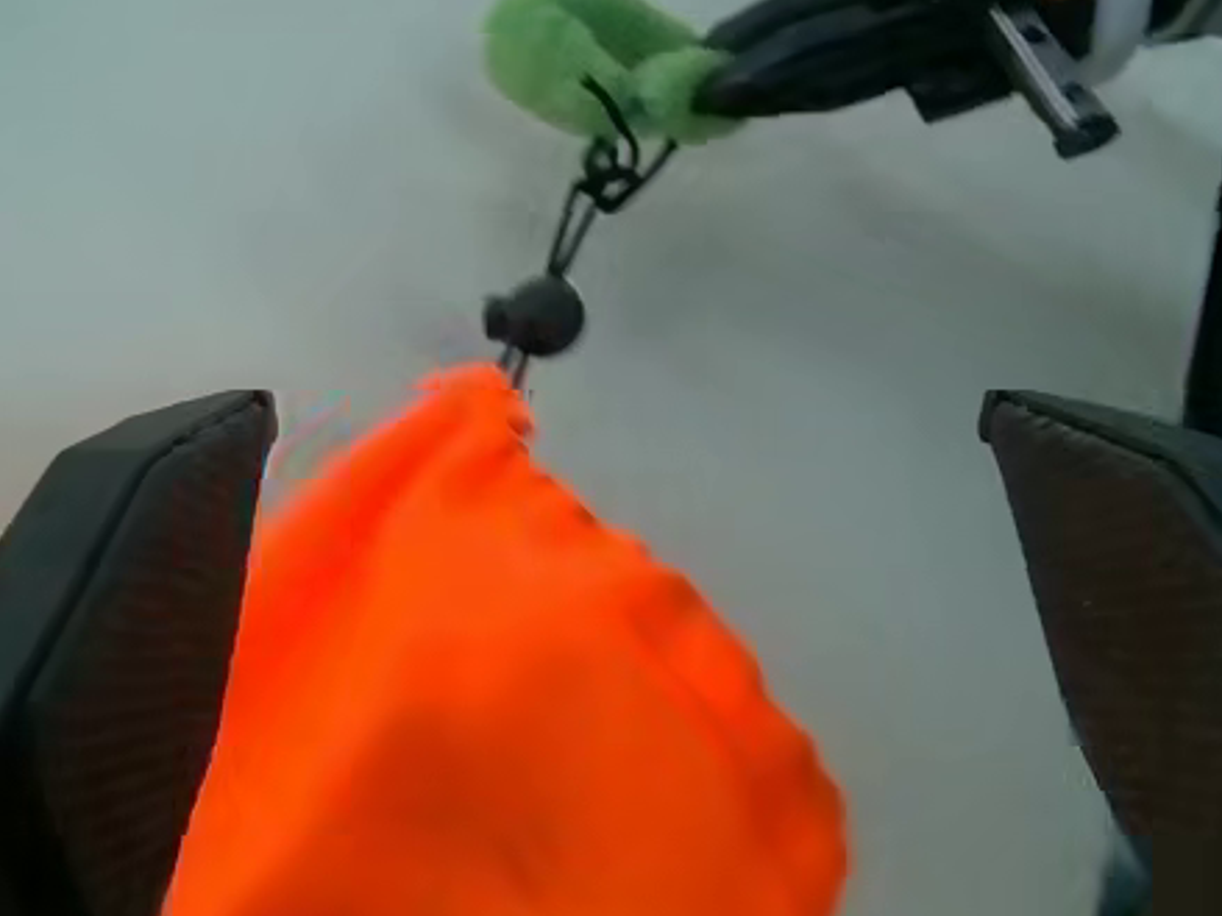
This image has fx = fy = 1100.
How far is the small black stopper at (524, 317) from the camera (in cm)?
24.7
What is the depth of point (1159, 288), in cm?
38.2
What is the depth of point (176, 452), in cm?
8.0
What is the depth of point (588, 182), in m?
0.294
